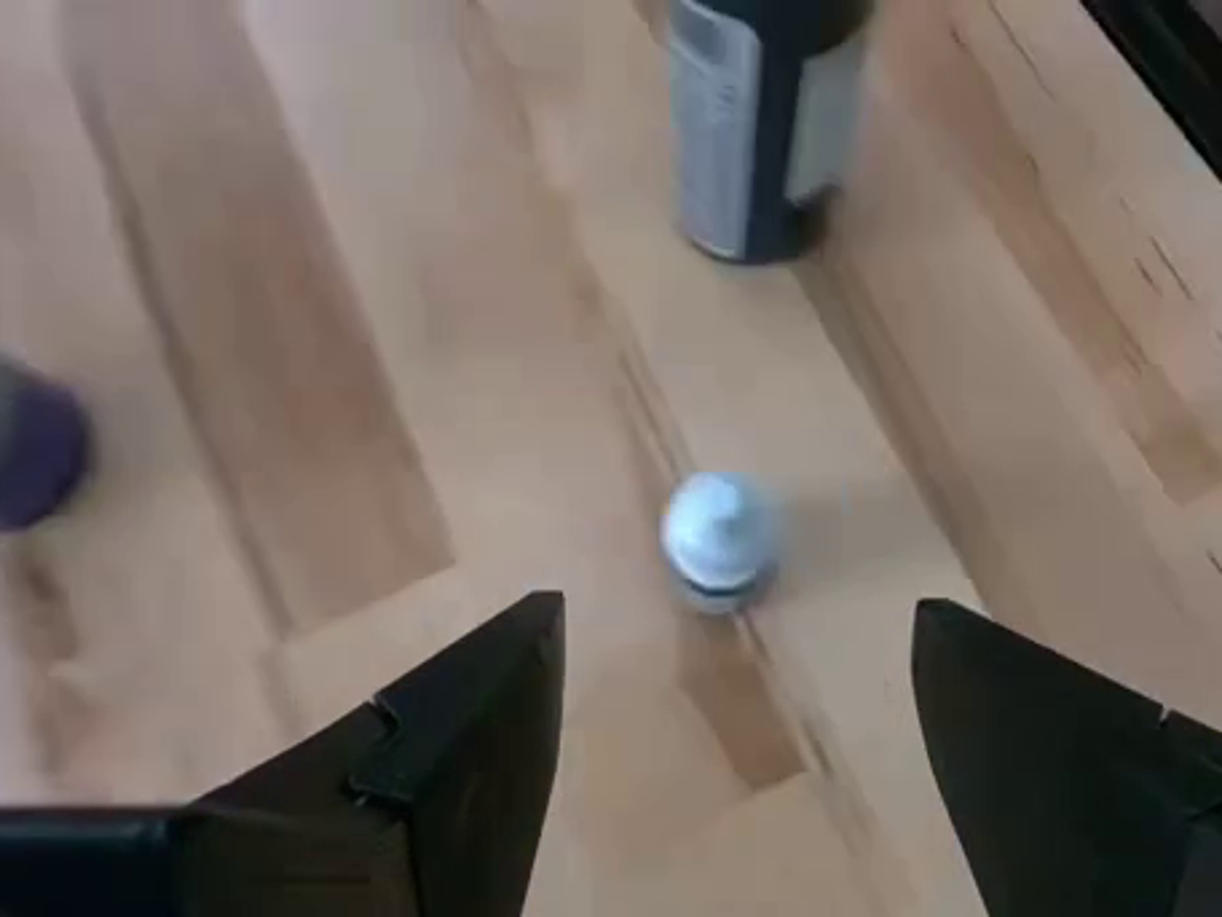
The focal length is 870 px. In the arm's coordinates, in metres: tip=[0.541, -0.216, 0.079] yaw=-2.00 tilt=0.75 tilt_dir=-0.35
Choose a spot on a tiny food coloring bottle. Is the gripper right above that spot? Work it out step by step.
Tiny food coloring bottle: pixel (714, 537)
Spot straight below the gripper: (754, 710)
Gap right in the image ≈ -0.006 m
Gap up in the image ≈ 0.017 m
Image right, in the arm's axes = (cos(yaw), sin(yaw)) = (cos(-2.00), sin(-2.00)) = (-0.416, -0.909)
Image up, in the arm's axes = (-sin(yaw), cos(yaw)) = (0.909, -0.416)
Move = gap right × image right + gap up × image up = -0.006 × (-0.416, -0.909) + 0.017 × (0.909, -0.416) = (0.018, -0.002) m
New position = tip + move = (0.541, -0.216) + (0.018, -0.002) = (0.559, -0.218) m
Distance to move = √(0.018² + (-0.002)²) = 0.018 m
Lined up (within 0.02 m)? 0.018 < 0.02, so yes
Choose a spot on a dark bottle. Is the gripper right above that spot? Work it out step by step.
Dark bottle: pixel (767, 121)
Spot straight below the gripper: (754, 710)
Gap right in the image ≈ 0.004 m
Gap up in the image ≈ 0.087 m
Image right, in the arm's axes = (cos(yaw), sin(yaw)) = (cos(-2.00), sin(-2.00)) = (-0.416, -0.909)
Image up, in the arm's axes = (-sin(yaw), cos(yaw)) = (0.909, -0.416)
Move = gap right × image right + gap up × image up = 0.004 × (-0.416, -0.909) + 0.087 × (0.909, -0.416) = (0.077, -0.040) m
New position = tip + move = (0.541, -0.216) + (0.077, -0.040) = (0.618, -0.256) m
Distance to move = √(0.077² + (-0.040)²) = 0.087 m
Lined up (within 0.02 m)? 0.087 ≥ 0.02, so no
